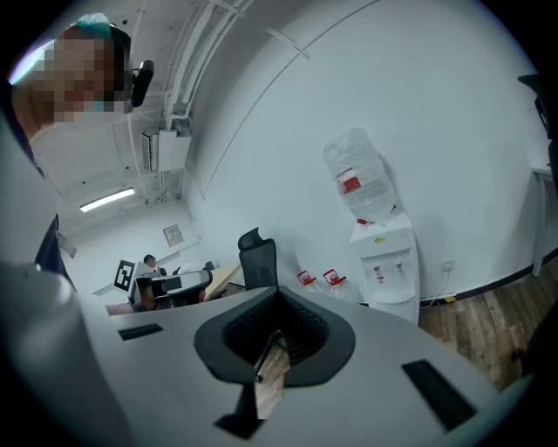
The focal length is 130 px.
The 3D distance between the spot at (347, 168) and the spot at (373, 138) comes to 12.6 inches.
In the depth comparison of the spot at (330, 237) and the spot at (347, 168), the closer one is the spot at (347, 168).
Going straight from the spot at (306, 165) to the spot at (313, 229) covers 20.1 inches.
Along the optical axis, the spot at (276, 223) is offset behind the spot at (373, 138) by 30.6 inches.
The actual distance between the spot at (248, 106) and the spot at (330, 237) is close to 57.6 inches.
